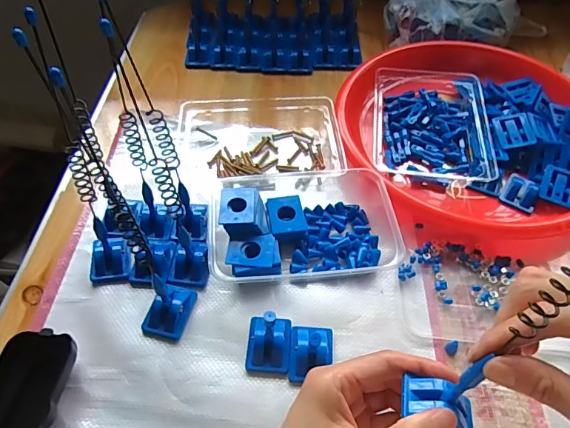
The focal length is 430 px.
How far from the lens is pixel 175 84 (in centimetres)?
57.5

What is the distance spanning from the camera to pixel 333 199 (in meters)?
0.454

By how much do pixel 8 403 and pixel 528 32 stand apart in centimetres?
77.0

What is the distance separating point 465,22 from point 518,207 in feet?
1.001

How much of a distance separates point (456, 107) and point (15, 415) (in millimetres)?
532

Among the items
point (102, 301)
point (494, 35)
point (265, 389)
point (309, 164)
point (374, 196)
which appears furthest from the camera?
point (494, 35)

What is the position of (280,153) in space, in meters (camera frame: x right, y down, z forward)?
(-0.005, -0.069, 0.490)

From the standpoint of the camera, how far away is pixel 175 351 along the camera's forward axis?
1.148ft

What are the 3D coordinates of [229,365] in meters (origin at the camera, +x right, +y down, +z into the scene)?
(-0.044, 0.121, 0.344)

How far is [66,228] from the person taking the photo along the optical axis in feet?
1.375

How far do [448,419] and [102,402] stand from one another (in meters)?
0.247

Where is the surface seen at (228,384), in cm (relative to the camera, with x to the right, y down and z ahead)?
(-4.4, 13.3, 33.5)

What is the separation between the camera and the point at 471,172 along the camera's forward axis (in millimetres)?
461

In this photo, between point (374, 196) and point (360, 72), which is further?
point (360, 72)

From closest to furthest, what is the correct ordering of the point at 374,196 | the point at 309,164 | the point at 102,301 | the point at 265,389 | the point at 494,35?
the point at 265,389
the point at 102,301
the point at 374,196
the point at 309,164
the point at 494,35

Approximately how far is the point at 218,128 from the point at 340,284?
248mm

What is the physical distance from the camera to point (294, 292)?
0.385 m

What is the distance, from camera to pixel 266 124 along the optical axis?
1.736 ft

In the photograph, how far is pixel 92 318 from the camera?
1.210 feet

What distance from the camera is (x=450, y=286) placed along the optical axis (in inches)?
15.23

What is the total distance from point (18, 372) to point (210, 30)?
496 millimetres

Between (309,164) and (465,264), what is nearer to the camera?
(465,264)

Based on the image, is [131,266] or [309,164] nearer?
[131,266]
